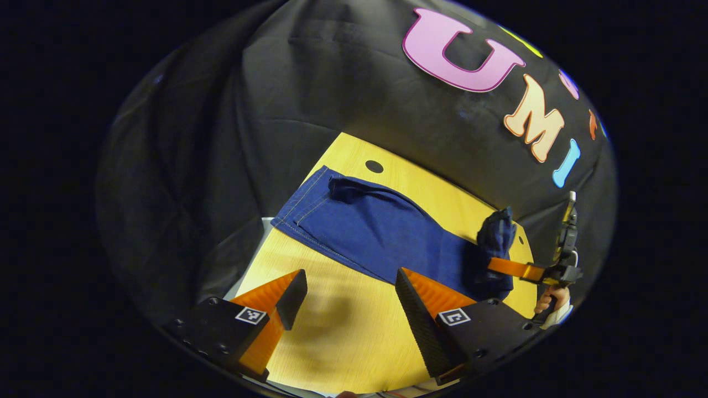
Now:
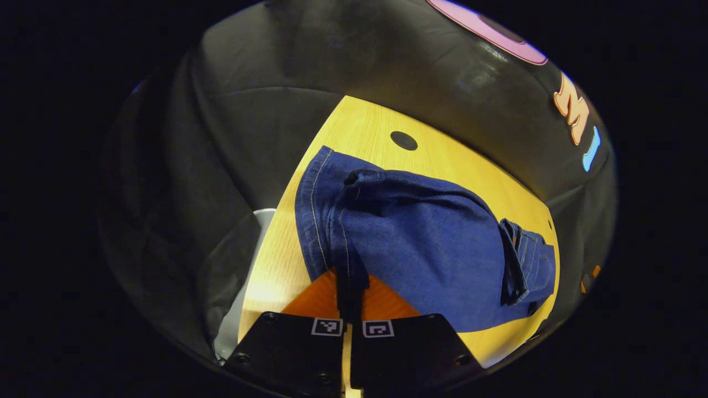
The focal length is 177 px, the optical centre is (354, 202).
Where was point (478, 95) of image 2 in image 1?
[435, 128]
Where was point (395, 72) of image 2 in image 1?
[374, 116]
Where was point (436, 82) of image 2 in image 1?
[402, 121]
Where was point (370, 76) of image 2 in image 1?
[357, 119]
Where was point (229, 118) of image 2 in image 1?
[259, 137]
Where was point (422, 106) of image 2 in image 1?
[394, 141]
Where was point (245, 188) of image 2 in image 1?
[258, 194]
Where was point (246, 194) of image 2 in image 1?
[258, 199]
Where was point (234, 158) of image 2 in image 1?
[256, 169]
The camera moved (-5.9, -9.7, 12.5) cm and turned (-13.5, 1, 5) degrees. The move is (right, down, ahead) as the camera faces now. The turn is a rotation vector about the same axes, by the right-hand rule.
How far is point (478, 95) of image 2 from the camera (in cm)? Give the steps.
Same point in image 1: (435, 128)
Lens distortion: too large to triangulate
Depth by eye ≈ 23.1 cm
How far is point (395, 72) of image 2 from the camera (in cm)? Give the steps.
Same point in image 1: (374, 116)
Lens distortion: too large to triangulate
Depth by eye ≈ 24.7 cm
